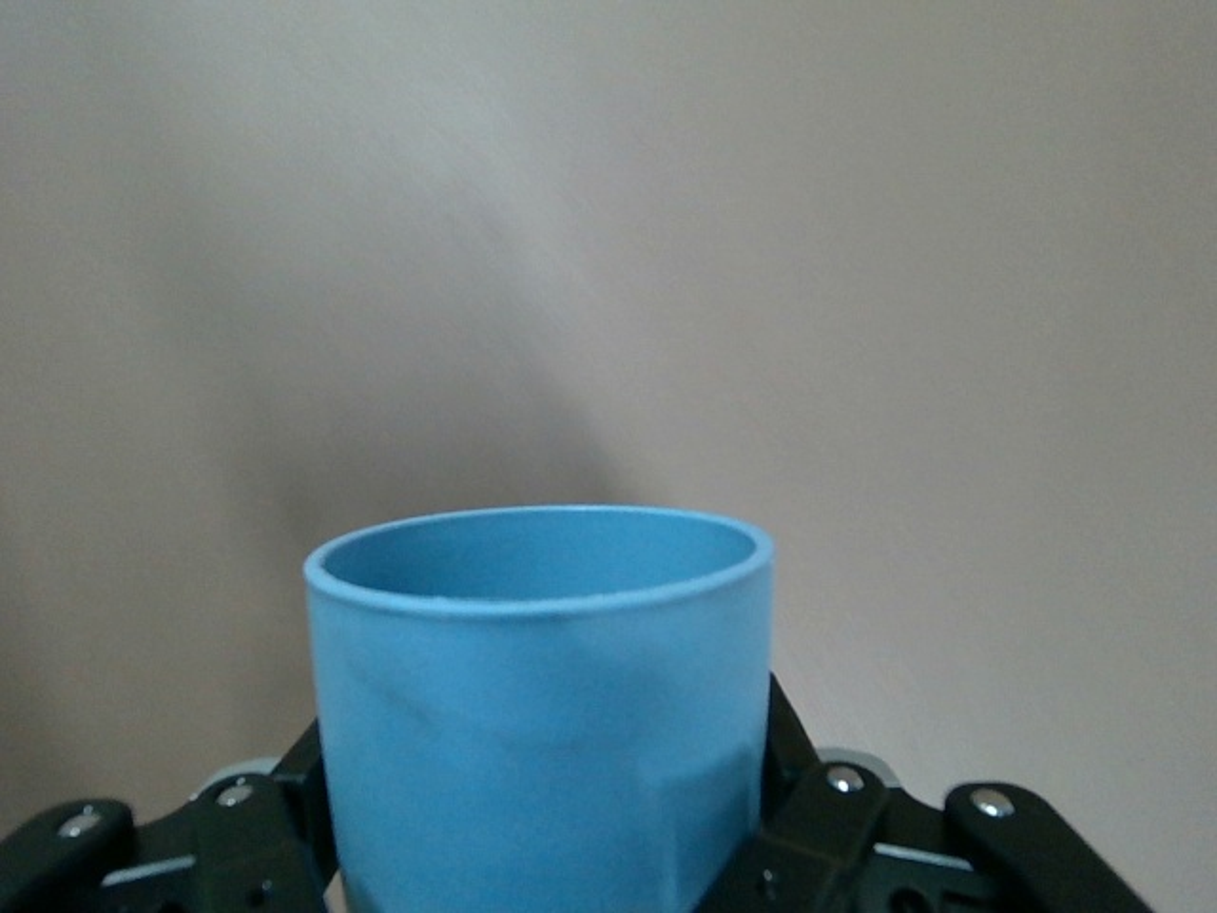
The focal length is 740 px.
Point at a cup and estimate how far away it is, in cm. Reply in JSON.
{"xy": [542, 676], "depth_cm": 9.0}
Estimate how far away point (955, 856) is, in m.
0.099
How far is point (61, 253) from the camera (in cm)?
25.6
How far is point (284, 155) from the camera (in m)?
0.259
